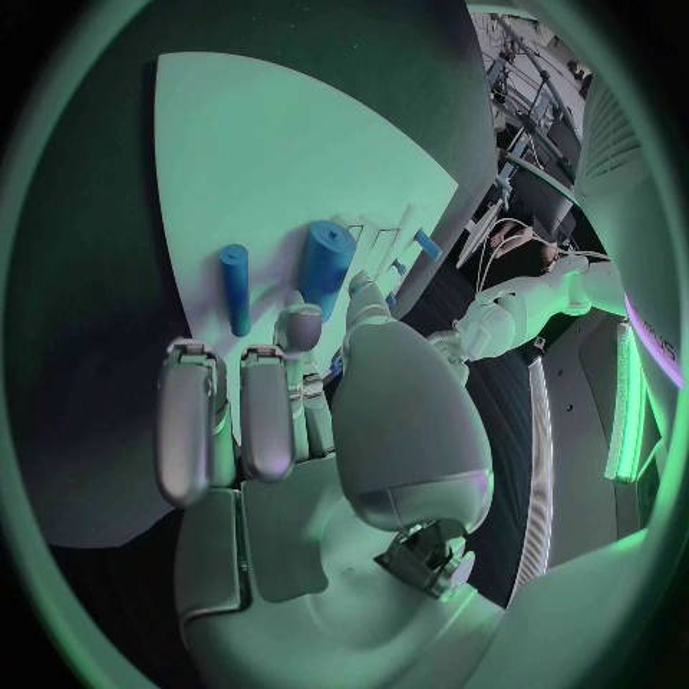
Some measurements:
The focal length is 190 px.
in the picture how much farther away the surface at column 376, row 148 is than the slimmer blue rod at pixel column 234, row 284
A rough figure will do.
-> 2 cm
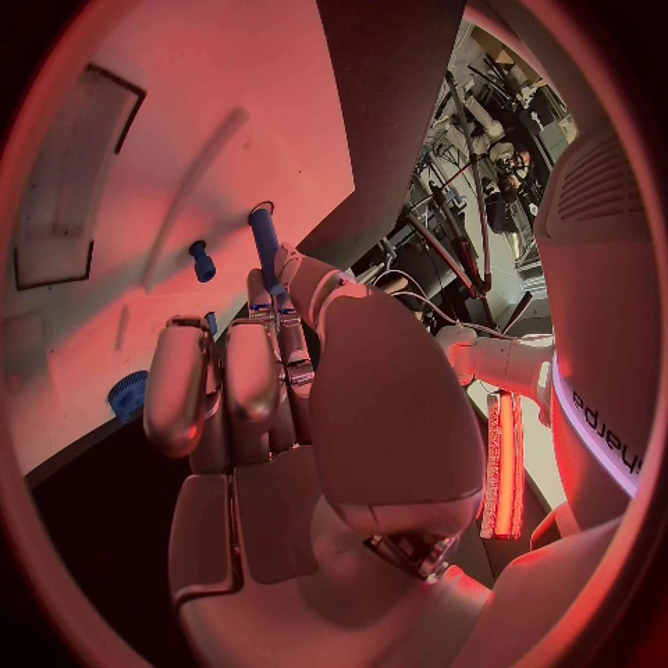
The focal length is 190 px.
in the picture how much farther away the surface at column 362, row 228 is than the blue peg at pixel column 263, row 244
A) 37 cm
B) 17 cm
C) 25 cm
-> C
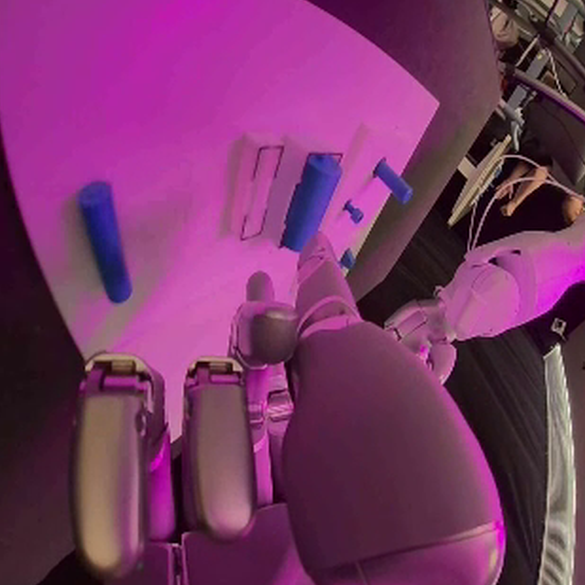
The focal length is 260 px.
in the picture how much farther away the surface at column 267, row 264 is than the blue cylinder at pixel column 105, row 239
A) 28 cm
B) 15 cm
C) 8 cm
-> B
